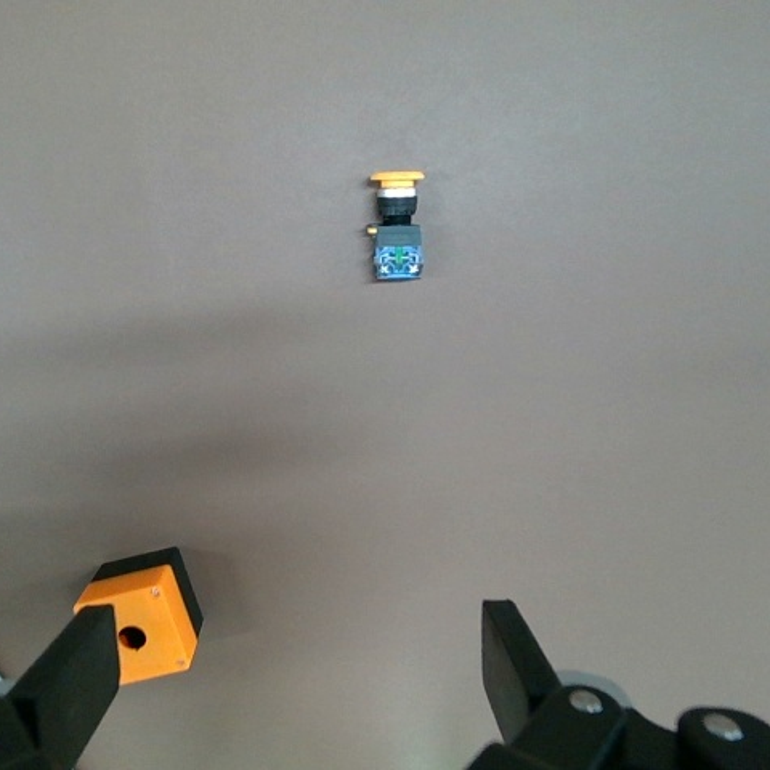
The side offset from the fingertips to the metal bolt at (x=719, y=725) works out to 6.9 centimetres right.
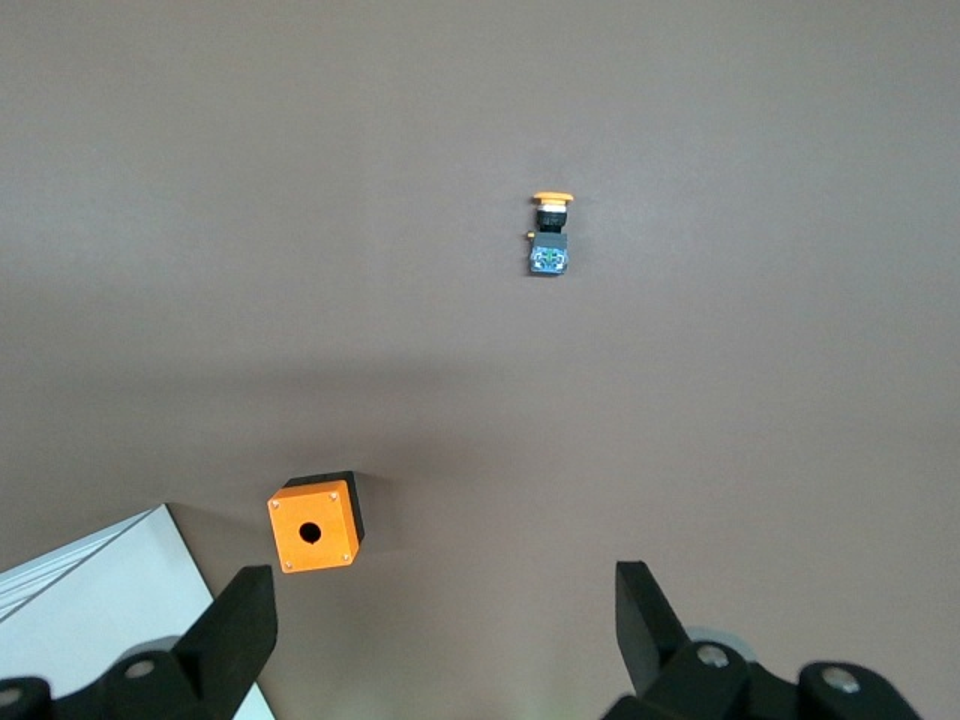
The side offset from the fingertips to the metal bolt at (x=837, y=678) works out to 6.9 centimetres right.
